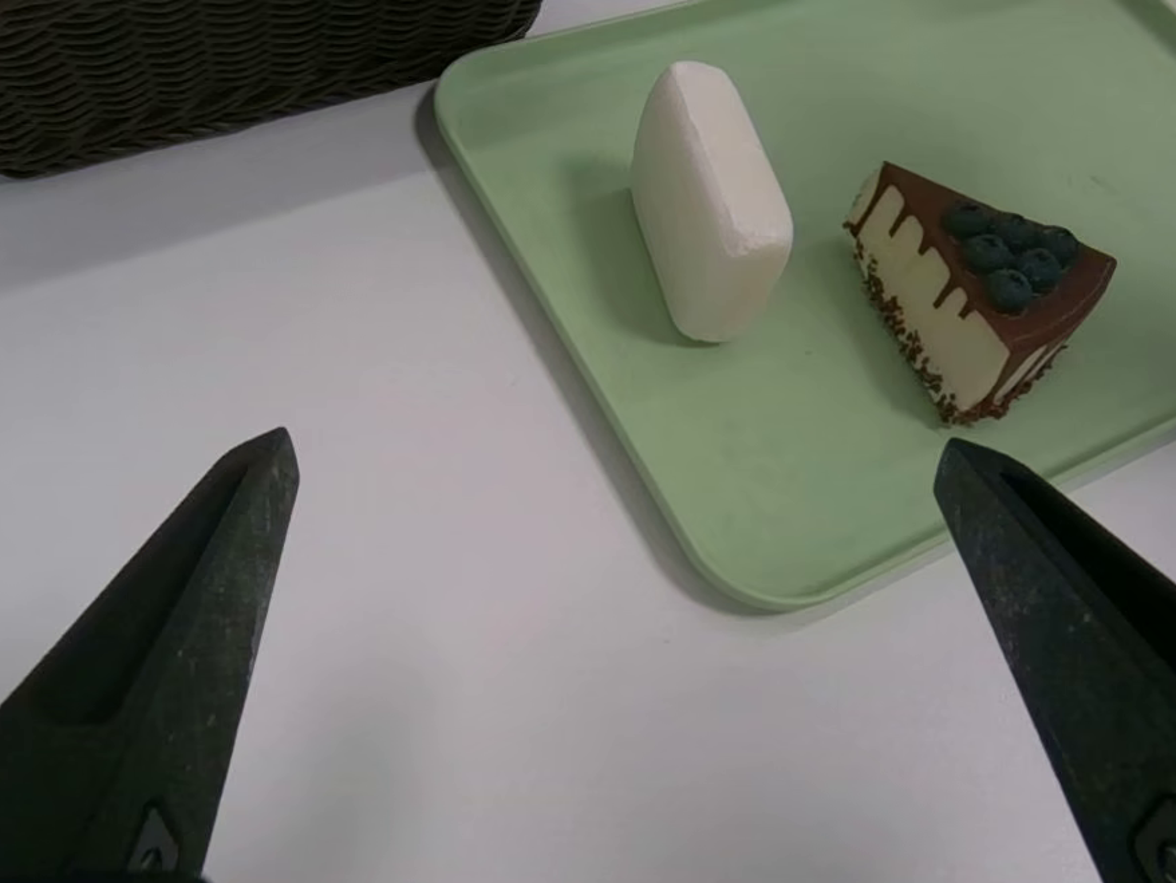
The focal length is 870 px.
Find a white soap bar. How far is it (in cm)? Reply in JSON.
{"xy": [705, 189], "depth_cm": 28.1}
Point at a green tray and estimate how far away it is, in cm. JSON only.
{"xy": [1062, 105], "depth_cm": 40.8}
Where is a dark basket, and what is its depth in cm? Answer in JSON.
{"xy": [62, 85], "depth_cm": 28.8}
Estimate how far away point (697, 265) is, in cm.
29.4
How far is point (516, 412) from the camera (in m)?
0.305
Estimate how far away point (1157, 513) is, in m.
0.313
